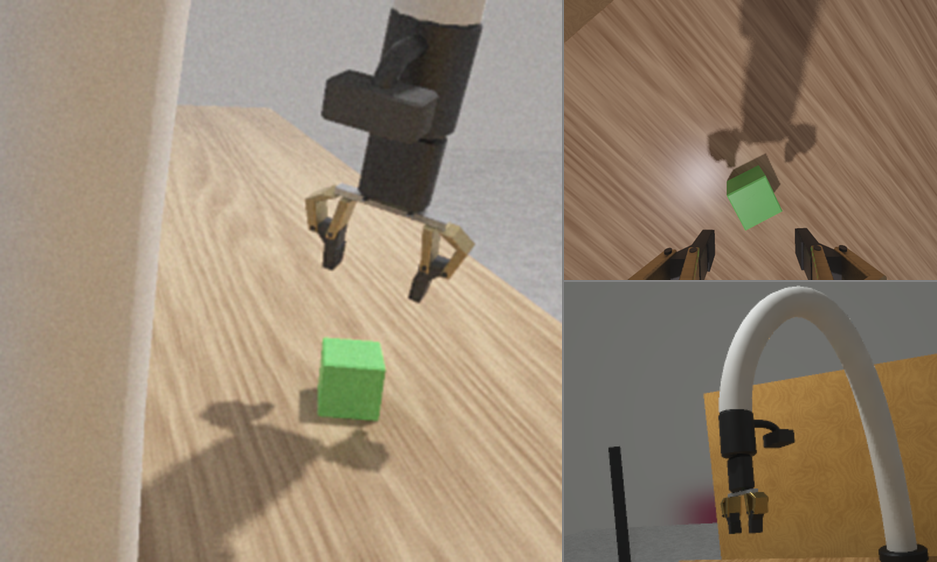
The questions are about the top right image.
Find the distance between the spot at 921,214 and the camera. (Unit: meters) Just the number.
0.293
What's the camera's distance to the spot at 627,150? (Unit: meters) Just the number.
0.227
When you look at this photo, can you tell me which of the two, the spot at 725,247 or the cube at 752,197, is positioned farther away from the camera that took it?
spot at 725,247
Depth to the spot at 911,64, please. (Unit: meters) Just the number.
0.260
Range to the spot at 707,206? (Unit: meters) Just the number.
0.249
